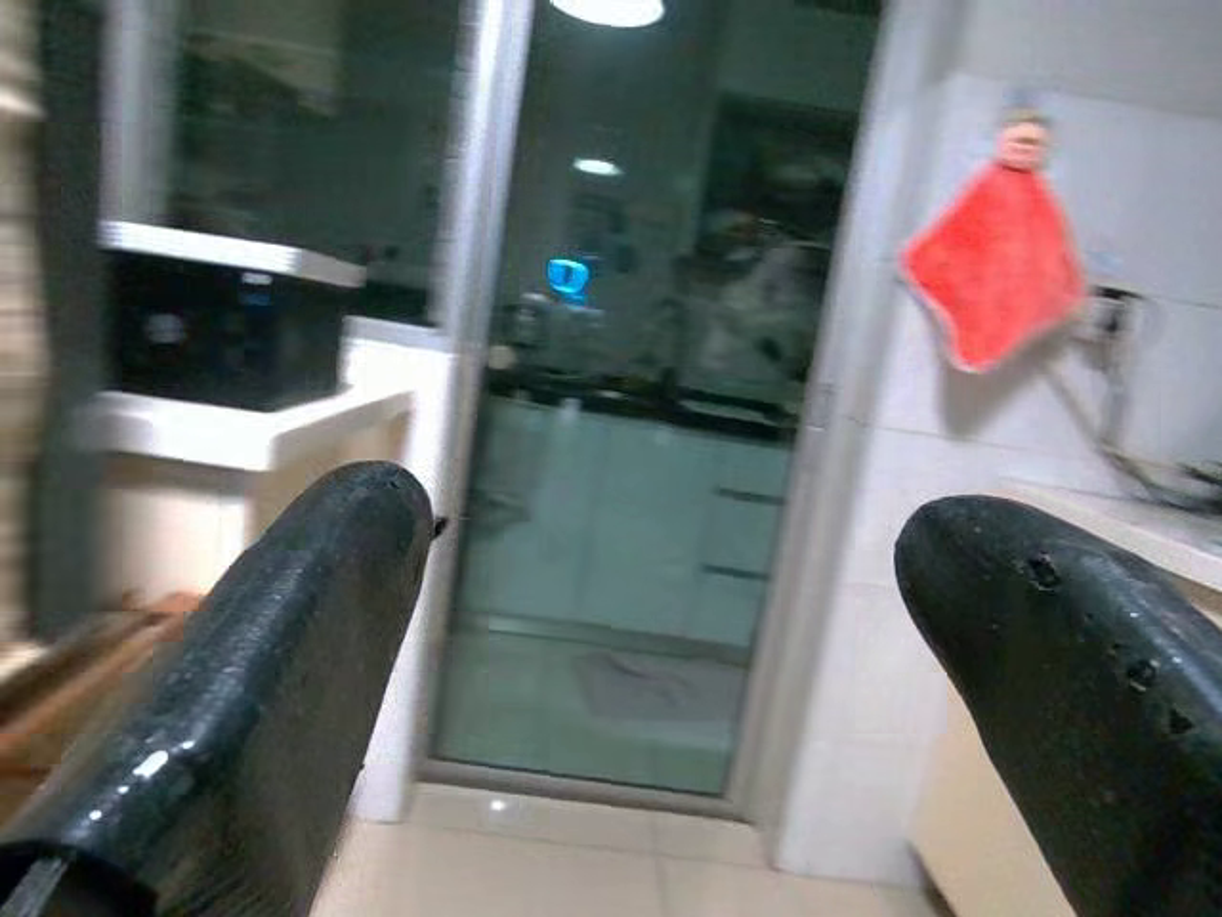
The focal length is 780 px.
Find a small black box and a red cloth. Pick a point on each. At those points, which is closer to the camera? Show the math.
Small black box: at (222, 319), depth ~ 76.2 cm
Red cloth: at (995, 268), depth ~ 94.4 cm
Compare the depths: 76.2 < 94.4
Answer: small black box
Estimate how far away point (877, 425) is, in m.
1.066
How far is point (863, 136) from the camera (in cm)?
110.7
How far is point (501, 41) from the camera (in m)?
1.064
